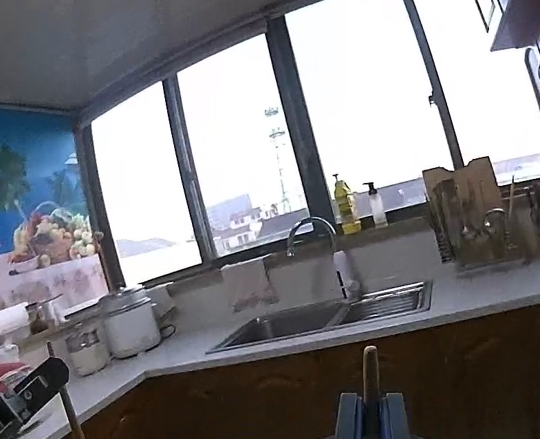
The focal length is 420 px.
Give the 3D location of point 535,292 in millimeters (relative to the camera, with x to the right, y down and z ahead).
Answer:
(742, 186, 1012)

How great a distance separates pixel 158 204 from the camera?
232.1 centimetres

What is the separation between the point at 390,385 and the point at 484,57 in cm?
149.3

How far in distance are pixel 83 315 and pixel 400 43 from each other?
1.961 metres

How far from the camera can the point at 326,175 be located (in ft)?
6.427

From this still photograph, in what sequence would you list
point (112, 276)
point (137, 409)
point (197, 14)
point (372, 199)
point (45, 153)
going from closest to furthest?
1. point (137, 409)
2. point (372, 199)
3. point (197, 14)
4. point (45, 153)
5. point (112, 276)

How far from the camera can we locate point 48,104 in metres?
2.264

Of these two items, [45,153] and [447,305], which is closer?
[447,305]

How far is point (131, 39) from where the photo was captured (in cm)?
196.7

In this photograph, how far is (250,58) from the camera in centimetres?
211.1

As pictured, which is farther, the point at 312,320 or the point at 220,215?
the point at 220,215

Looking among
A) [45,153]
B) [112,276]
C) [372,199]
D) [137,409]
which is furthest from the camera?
[112,276]

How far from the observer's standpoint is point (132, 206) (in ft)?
7.846

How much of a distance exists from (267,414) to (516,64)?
1803 mm

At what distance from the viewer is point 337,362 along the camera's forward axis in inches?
48.11

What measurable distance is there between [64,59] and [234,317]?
1.585 meters

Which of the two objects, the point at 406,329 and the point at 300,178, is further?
the point at 300,178

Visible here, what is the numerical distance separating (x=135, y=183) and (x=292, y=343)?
152.1cm

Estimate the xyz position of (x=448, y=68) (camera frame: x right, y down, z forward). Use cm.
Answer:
(76.7, -72.3, 173.8)

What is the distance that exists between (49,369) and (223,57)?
7.158 feet

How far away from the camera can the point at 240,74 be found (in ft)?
7.001

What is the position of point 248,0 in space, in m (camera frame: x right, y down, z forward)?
(-0.158, -1.090, 1.914)

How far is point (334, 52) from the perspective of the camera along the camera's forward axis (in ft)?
6.383
